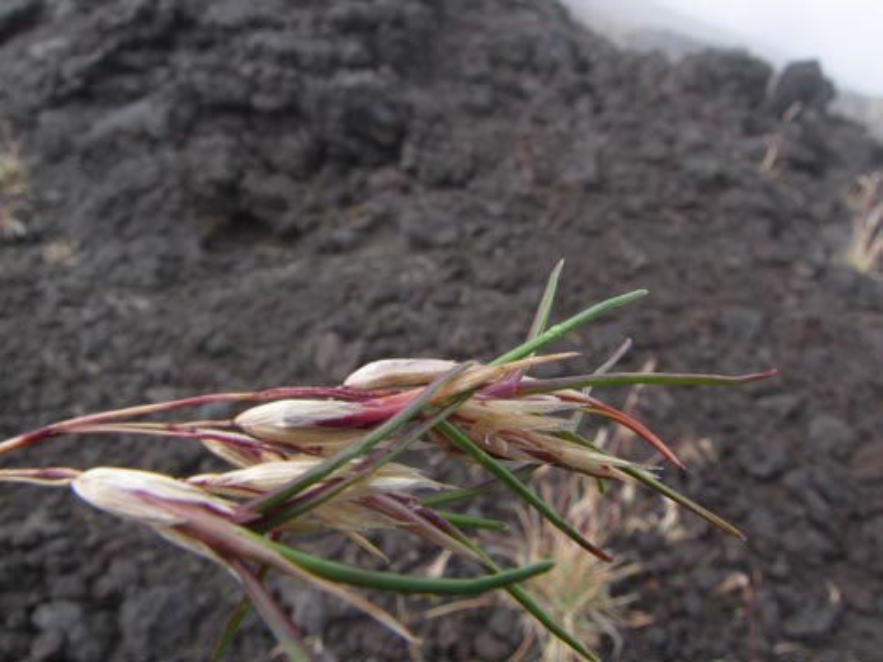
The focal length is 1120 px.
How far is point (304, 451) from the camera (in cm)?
13.1
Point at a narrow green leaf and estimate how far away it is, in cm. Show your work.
Position in the image: (636, 380)
Endpoints: (516, 387), (774, 373)
Size in pixels = sqrt((774 - 516)^2 + (387 - 373)^2) = 258 px
Actual size ≈ 3.0 cm
Distance from the camera = focal length * actual size / size in pixels = 1120 * 3.0 / 258 = 13.0 cm
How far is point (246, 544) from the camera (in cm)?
12.3
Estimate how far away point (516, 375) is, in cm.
13.2
